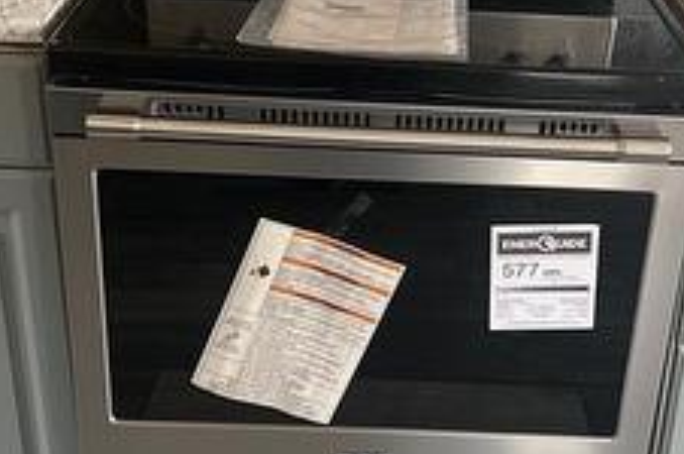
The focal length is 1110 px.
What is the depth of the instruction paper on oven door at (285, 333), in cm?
133.3
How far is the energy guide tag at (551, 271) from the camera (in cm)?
132.1
